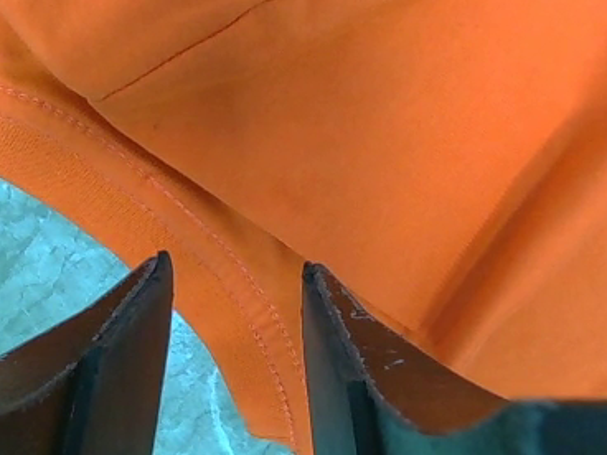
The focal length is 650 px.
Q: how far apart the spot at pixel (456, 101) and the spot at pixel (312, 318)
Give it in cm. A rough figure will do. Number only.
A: 11
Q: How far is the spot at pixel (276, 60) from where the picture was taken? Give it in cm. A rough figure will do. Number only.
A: 18
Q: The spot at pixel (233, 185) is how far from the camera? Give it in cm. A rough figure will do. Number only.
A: 20
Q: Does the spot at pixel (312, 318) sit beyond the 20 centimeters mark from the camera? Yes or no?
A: No.
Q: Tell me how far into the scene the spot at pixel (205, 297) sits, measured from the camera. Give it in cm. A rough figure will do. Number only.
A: 22
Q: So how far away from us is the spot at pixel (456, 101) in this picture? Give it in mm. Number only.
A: 210
